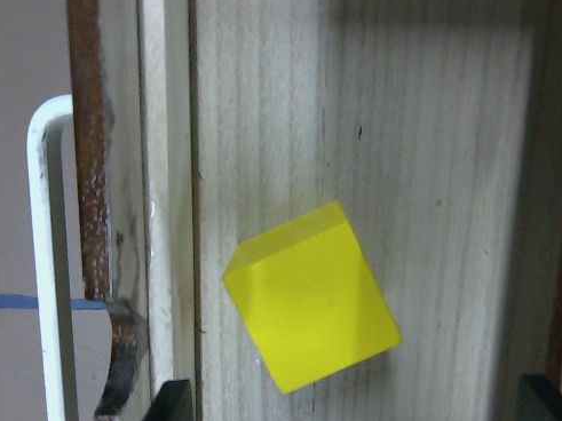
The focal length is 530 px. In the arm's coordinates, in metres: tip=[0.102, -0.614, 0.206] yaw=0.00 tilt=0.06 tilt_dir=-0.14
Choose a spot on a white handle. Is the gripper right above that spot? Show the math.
White handle: at (48, 121)
Going straight down, the gripper lands at: (339, 348)
Offset right in the image ≈ -0.102 m
Offset up in the image ≈ 0.084 m
Image right, in the arm's axes = (cos(yaw), sin(yaw)) = (cos(0.00), sin(0.00)) = (1.000, 0.000)
Image up, in the arm's axes = (-sin(yaw), cos(yaw)) = (0.000, 1.000)
Move = offset right · image right + offset up · image up = -0.102 · (1.000, 0.000) + 0.084 · (0.000, 1.000) = (-0.102, 0.084) m
Target = tip + move = (0.102, -0.614) + (-0.102, 0.084) = (0.000, -0.530) m
Distance to move = √((-0.102)² + 0.084²) = 0.132 m
Lined up (within 0.02 m)? 0.132 ≥ 0.02, so no
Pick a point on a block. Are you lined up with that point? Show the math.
Block: at (300, 283)
Going straight down, the gripper lands at: (339, 348)
Offset right in the image ≈ -0.014 m
Offset up in the image ≈ 0.025 m
Image right, in the arm's axes = (cos(yaw), sin(yaw)) = (cos(0.00), sin(0.00)) = (1.000, 0.000)
Image up, in the arm's axes = (-sin(yaw), cos(yaw)) = (0.000, 1.000)
Move = offset right · image right + offset up · image up = -0.014 · (1.000, 0.000) + 0.025 · (0.000, 1.000) = (-0.014, 0.025) m
Target = tip + move = (0.102, -0.614) + (-0.014, 0.025) = (0.088, -0.589) m
Distance to move = √((-0.014)² + 0.025²) = 0.029 m
Lined up (within 0.02 m)? 0.029 ≥ 0.02, so no
